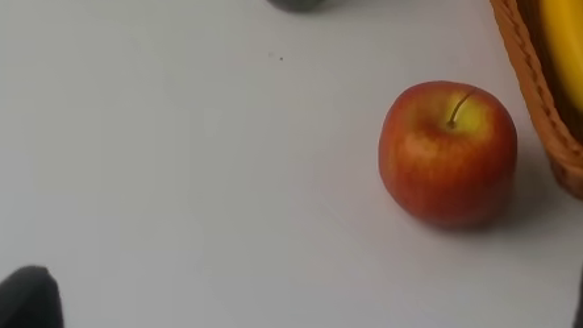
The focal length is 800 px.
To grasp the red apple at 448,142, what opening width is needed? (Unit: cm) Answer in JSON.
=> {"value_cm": 7.5}
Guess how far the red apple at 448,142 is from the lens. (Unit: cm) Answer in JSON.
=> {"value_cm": 43.5}
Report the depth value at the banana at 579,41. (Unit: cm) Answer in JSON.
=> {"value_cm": 52.0}
